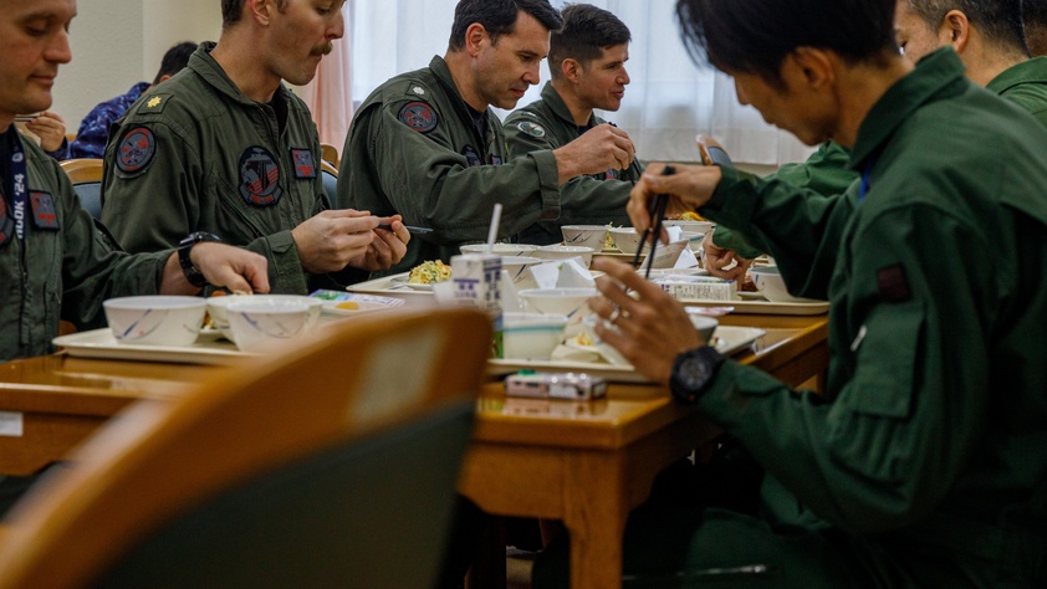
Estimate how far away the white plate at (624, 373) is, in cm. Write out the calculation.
Opposite edges: (491, 375), (763, 336)
Actual size: about 29.2 cm
Size in pixels = sqrt((763 - 491)^2 + (375 - 336)^2) = 275 px
Focal length: about 1240 px
Distance from the camera = focal length * actual size / size in pixels = 1240 * 29.2 / 275 = 131.7 cm
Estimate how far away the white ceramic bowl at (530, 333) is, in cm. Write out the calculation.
Opposite edges: (502, 336), (562, 336)
Actual size: about 6.7 cm
Size in pixels = 562 - 502 = 60 px
Distance from the camera = focal length * actual size / size in pixels = 1240 * 6.7 / 60 = 138.5 cm
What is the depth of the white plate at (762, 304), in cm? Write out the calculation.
Opposite edges: (680, 300), (829, 306)
Actual size: about 22.8 cm
Size in pixels = sqrt((829 - 680)^2 + (306 - 300)^2) = 149 px
Distance from the camera = focal length * actual size / size in pixels = 1240 * 22.8 / 149 = 189.7 cm
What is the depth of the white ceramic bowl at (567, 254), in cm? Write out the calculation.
Opposite edges: (527, 253), (592, 264)
Actual size: about 12.3 cm
Size in pixels = sqrt((592 - 527)^2 + (264 - 253)^2) = 66 px
Distance from the camera = focal length * actual size / size in pixels = 1240 * 12.3 / 66 = 231.1 cm
